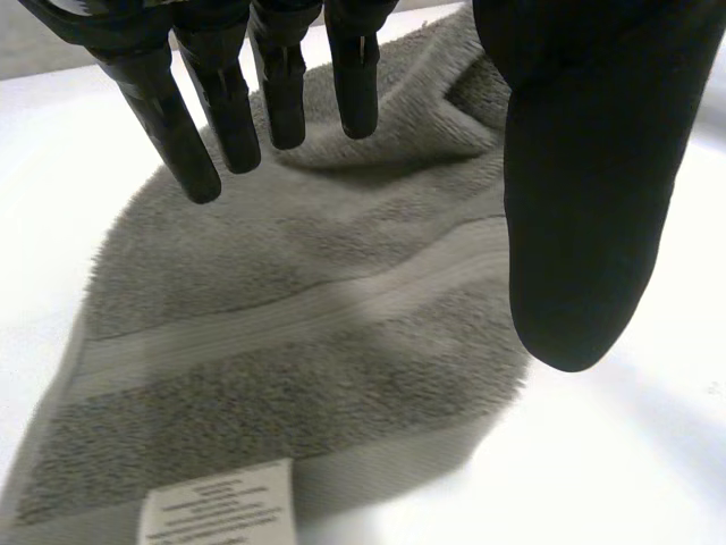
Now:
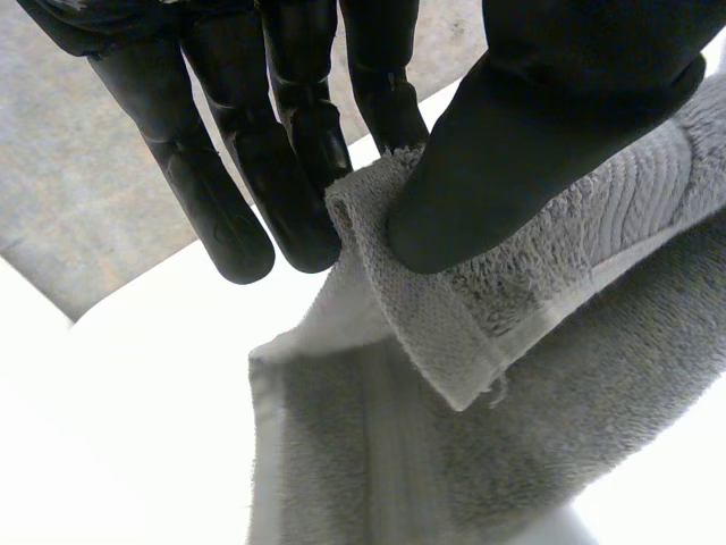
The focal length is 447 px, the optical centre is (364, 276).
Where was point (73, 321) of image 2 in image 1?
out of view
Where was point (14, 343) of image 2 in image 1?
out of view
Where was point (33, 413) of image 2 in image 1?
out of view
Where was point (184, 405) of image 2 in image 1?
out of view
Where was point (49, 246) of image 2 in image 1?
out of view
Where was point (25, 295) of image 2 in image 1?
out of view
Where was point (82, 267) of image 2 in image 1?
out of view
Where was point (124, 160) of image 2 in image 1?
out of view
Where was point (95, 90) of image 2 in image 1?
out of view
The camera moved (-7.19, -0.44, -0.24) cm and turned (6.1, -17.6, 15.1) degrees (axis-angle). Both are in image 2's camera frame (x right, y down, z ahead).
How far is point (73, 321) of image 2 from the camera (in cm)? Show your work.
Same point in image 1: out of view, so can't triangulate
Depth ~ 69.1 cm
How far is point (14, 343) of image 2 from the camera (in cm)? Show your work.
Same point in image 1: out of view, so can't triangulate
Depth ~ 54.7 cm
